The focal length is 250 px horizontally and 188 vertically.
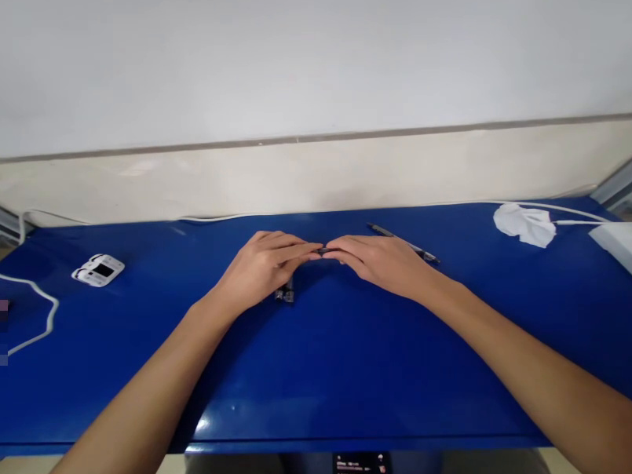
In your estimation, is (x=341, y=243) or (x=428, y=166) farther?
(x=428, y=166)

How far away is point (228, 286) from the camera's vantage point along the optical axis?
310 mm

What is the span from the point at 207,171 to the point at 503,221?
0.51 m

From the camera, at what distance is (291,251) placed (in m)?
0.32

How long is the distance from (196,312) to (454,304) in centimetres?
28.8

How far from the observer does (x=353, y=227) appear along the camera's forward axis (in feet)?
1.80

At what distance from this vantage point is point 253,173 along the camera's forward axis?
404 millimetres

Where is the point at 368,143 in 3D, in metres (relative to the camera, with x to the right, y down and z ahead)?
(0.077, -0.181, 0.354)

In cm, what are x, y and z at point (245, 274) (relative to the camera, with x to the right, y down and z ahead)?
(-8.4, 5.8, 30.3)

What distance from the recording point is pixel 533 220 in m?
0.38

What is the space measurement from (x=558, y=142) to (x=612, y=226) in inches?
7.32

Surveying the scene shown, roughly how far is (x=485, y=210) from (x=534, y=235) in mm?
96

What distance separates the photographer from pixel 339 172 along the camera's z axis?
0.40 meters

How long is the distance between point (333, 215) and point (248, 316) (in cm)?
29.2

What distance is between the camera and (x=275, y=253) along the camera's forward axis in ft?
0.99

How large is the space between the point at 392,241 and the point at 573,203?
0.43 meters

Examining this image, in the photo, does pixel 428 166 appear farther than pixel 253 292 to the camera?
Yes

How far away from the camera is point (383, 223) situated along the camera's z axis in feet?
1.72

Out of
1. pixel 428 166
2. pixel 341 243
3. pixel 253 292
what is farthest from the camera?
pixel 428 166

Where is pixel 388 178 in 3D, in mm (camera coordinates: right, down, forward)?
(124, -131, 417)

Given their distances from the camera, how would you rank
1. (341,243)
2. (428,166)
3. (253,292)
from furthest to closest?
(428,166) → (341,243) → (253,292)

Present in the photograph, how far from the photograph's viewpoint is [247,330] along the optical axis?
328mm
